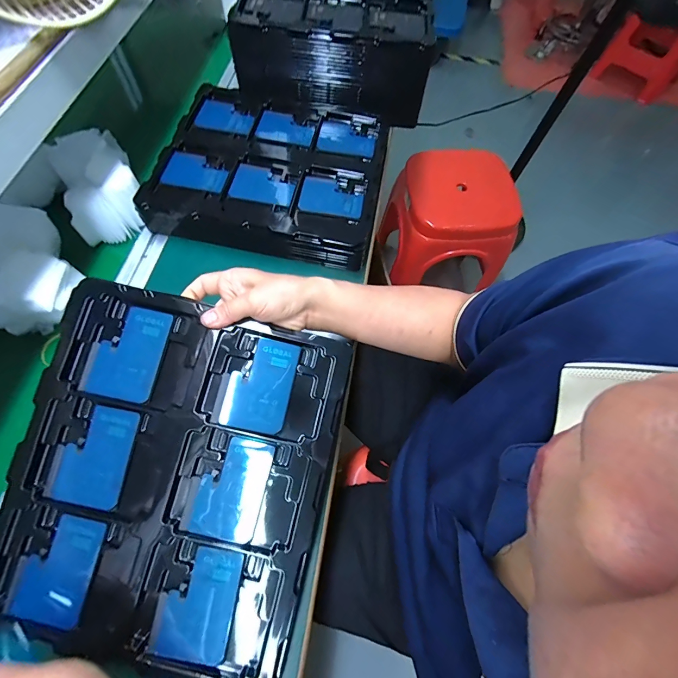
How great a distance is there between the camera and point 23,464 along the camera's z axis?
32.2cm

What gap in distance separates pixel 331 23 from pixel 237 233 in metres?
0.383

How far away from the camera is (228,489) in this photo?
0.331 metres

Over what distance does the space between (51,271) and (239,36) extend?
453 mm

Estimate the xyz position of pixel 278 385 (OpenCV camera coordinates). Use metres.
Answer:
(-0.060, 0.047, 0.348)

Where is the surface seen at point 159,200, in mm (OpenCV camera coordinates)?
(-240, -185, 469)

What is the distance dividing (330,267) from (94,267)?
1.127 ft

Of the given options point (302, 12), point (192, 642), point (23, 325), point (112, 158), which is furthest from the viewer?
point (302, 12)

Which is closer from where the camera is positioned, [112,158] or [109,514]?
[109,514]

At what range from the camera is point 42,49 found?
0.327m

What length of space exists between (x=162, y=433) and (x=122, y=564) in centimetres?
11.6

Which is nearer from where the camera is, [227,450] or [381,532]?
[227,450]

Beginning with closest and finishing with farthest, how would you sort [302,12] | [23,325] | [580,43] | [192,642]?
1. [192,642]
2. [23,325]
3. [302,12]
4. [580,43]

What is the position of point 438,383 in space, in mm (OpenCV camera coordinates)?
(146, 66, 514)

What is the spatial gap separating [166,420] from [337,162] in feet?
1.435

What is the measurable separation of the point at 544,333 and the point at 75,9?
514mm

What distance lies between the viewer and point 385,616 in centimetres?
45.3

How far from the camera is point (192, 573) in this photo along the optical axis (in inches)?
12.50

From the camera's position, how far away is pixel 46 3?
33.3 cm

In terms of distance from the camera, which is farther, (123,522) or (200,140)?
(200,140)

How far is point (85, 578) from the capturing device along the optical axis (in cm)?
30.8

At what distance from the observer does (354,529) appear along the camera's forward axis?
521 millimetres

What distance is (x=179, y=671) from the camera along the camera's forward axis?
0.980 ft
